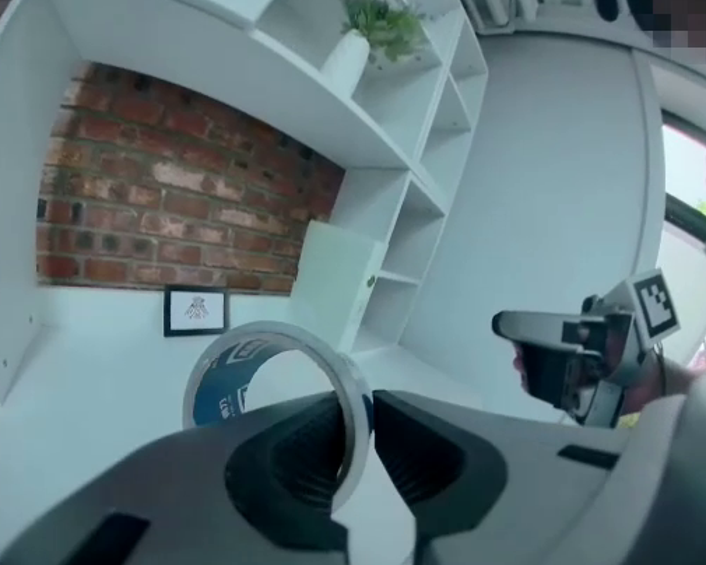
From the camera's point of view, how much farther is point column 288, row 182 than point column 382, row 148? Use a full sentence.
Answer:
The extra depth of point column 288, row 182 over point column 382, row 148 is 18.3 cm.
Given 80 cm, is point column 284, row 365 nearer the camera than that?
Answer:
Yes
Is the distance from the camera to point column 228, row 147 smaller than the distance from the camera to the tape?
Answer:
No
